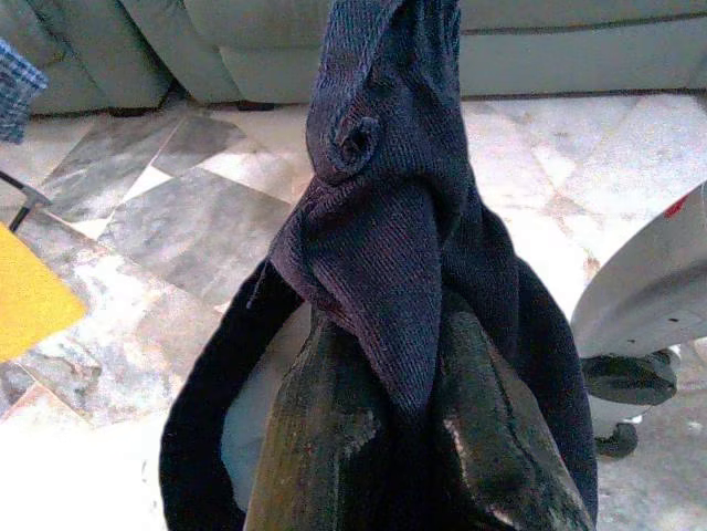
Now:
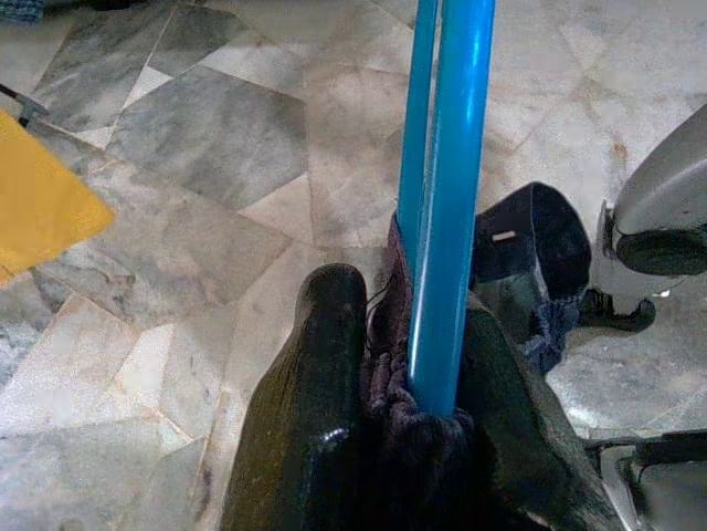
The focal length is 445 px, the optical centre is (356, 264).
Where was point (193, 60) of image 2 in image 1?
[193, 162]
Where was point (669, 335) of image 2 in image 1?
[655, 463]
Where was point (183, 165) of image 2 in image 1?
[169, 258]
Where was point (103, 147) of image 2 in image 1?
[95, 238]
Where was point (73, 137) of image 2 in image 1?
[69, 227]
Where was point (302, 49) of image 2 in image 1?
[293, 157]
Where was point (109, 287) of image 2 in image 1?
[74, 378]
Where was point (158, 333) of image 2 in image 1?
[113, 431]
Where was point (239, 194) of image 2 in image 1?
[218, 289]
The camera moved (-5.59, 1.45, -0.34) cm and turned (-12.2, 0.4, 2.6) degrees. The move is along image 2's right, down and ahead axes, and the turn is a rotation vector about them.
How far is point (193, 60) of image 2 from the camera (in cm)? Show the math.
Match in image 1: (193, 162)
Lens distortion: small
Corrected for the turn = (193, 162) rotated by (12.2, -0.4, -2.6) degrees = (170, 64)
Shift in x = 170 - 193 = -23 px
Pixels from centre = 170 - 356 = -186 px
Depth = (focal length × move right - pixels from centre × move ahead) / shift = (445 × (-5.59) - (-186) × (-0.34)) / (-23) = (-2487.55 - 63.24) / (-23) = -2550.79 / (-23) = 110.9 cm
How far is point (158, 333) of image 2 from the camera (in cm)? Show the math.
Match in image 1: (113, 431)
Lens distortion: small
Corrected for the turn = (113, 431) rotated by (12.2, -0.4, -2.6) degrees = (128, 340)
Shift in x = 128 - 158 = -30 px
Pixels from centre = 128 - 356 = -228 px
Depth = (focal length × move right - pixels from centre × move ahead) / shift = (445 × (-5.59) - (-228) × (-0.34)) / (-30) = (-2487.55 - 77.52) / (-30) = -2565.07 / (-30) = 85.5 cm
